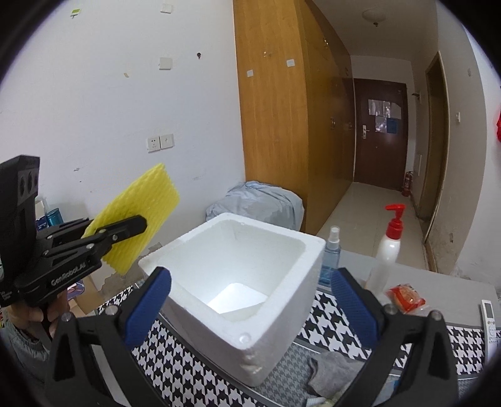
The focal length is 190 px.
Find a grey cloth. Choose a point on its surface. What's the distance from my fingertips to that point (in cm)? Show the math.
Where the fingertips would meet: pixel (252, 266), depth ≈ 12.9 cm
Grey cloth: pixel (270, 204), depth ≈ 130.5 cm
Forward = object depth - fingertip depth = 130.5 - 12.9 = 117.6 cm
Right of the fingertips ≈ 13.3 cm
Down from the fingertips ≈ -9.7 cm
Distance = √(forward² + right² + down²) = √(117.6² + 13.3² + (-9.7)²) = 118.7 cm
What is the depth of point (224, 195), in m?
1.54
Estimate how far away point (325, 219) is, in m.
2.05
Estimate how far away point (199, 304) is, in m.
0.15
